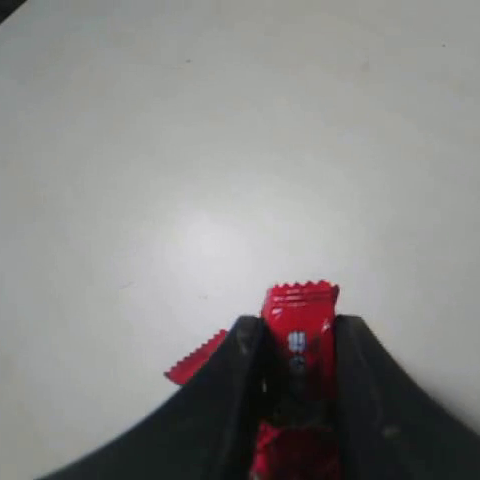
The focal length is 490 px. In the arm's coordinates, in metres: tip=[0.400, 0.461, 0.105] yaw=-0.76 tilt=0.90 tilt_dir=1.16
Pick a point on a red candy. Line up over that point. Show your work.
Red candy: at (300, 335)
Spot straight below the gripper: (301, 351)
Offset right in the image ≈ 0.005 m
Offset up in the image ≈ 0.001 m
Image right, in the arm's axes = (cos(yaw), sin(yaw)) = (cos(-0.76), sin(-0.76)) = (0.725, -0.689)
Image up, in the arm's axes = (-sin(yaw), cos(yaw)) = (0.689, 0.725)
Move = offset right · image right + offset up · image up = 0.005 · (0.725, -0.689) + 0.001 · (0.689, 0.725) = (0.004, -0.003) m
Target = tip + move = (0.400, 0.461) + (0.004, -0.003) = (0.404, 0.458) m
Length of the move = √(0.004² + (-0.003)²) = 0.005 m
Lined up before the move (within 0.02 m)? 0.005 < 0.02, so yes
